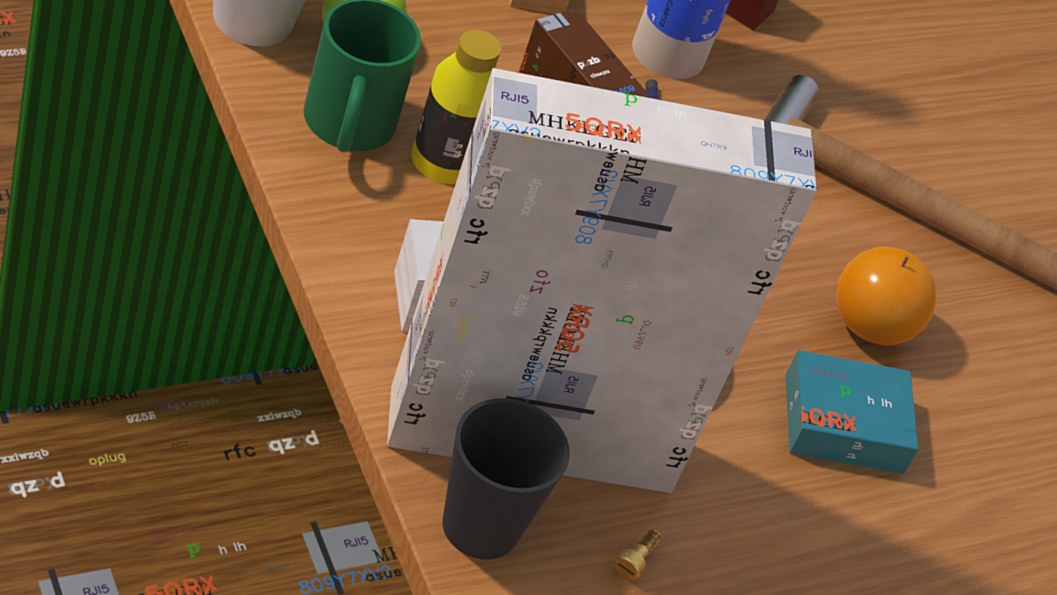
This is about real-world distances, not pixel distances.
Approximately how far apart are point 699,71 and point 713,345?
454mm

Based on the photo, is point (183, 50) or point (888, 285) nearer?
point (888, 285)

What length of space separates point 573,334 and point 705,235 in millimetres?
118

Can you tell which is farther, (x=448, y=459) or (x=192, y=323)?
(x=192, y=323)

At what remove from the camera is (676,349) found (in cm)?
149.4

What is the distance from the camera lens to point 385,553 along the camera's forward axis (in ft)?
8.57

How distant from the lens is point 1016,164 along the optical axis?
6.281ft

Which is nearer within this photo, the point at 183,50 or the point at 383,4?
the point at 383,4

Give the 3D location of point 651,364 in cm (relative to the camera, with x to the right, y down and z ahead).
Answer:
(7.8, 4.2, 150.5)

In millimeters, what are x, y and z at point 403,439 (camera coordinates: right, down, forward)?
(-82, 93, 1565)

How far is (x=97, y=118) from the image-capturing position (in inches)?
90.98

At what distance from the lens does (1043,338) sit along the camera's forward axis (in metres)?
1.79

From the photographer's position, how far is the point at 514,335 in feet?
4.88

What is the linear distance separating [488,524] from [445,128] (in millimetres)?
339

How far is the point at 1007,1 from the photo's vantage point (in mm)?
2053

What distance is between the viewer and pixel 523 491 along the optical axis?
4.794 feet

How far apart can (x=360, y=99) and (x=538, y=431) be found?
303 millimetres
